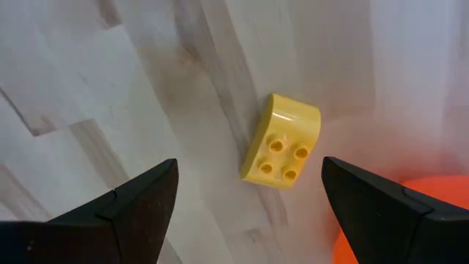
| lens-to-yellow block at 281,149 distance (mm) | 141 |
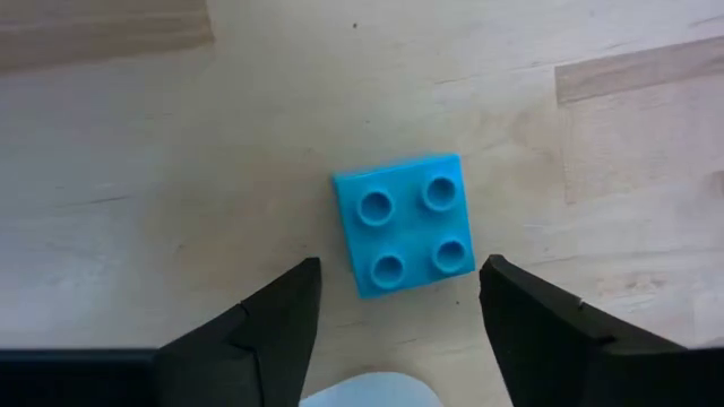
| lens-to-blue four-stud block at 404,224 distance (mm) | 92 |
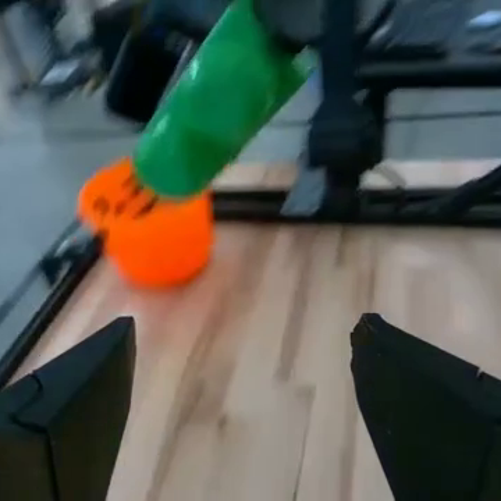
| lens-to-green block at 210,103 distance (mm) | 127 |
